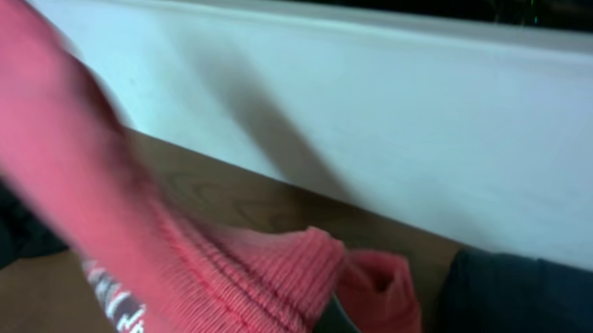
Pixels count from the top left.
Which of the two, point column 233, row 148 or point column 365, row 62, is further from the camera?
(A) point column 365, row 62
(B) point column 233, row 148
=> B
How far does point column 586, row 101 sit from point column 232, row 140?
(A) 28.3 cm
(B) 61.7 cm
=> B
Which one is less deep in the scene, point column 232, row 140 or point column 586, row 101?
(A) point column 232, row 140
(B) point column 586, row 101
=> B
